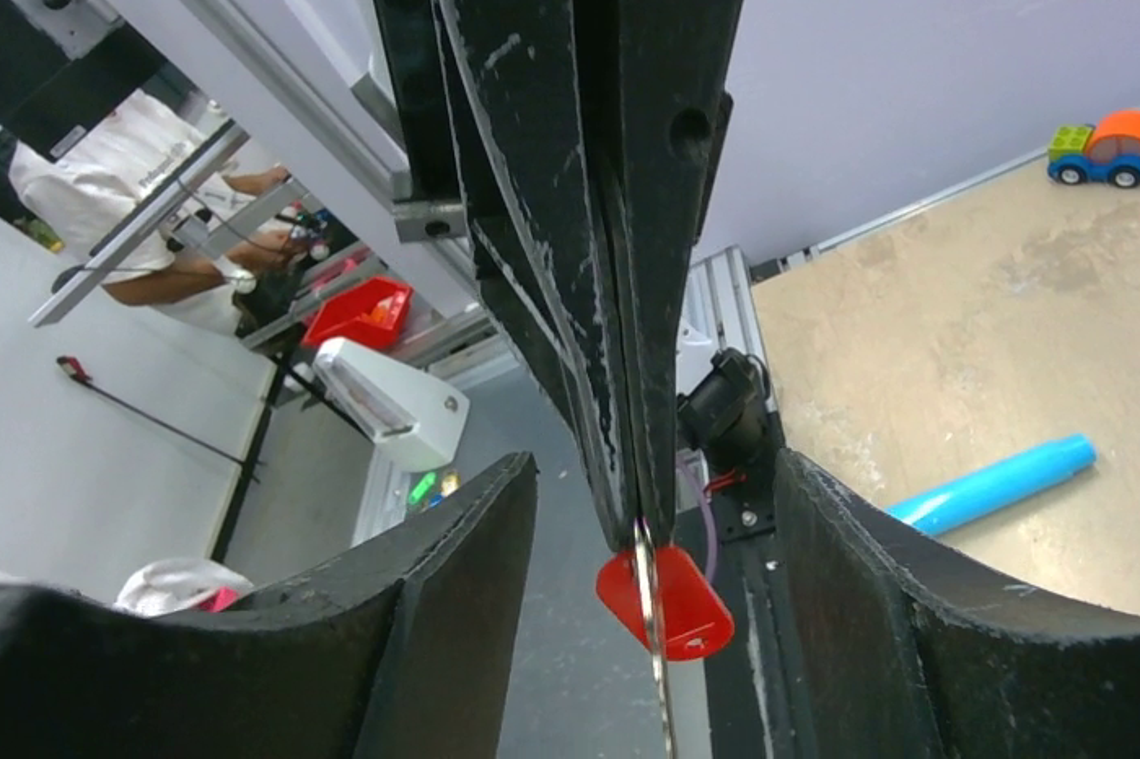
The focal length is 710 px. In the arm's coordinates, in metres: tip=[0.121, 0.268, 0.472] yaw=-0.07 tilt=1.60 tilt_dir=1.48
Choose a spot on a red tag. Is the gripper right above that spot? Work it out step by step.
Red tag: at (697, 621)
Where the gripper would land: (647, 503)
Gap right in the image ≈ -0.004 m
Gap up in the image ≈ -0.011 m
Image right, in the arm's axes = (cos(yaw), sin(yaw)) = (cos(-0.07), sin(-0.07)) = (0.998, -0.070)
Image up, in the arm's axes = (-sin(yaw), cos(yaw)) = (0.070, 0.998)
Move = gap right × image right + gap up × image up = -0.004 × (0.998, -0.070) + (-0.011) × (0.070, 0.998) = (-0.005, -0.011) m
Goal = tip + move = (0.121, 0.268) + (-0.005, -0.011) = (0.116, 0.257) m
Length of the move = √((-0.005)² + (-0.011)²) = 0.012 m
Lined up (within 0.02 m)? 0.012 < 0.02, so yes
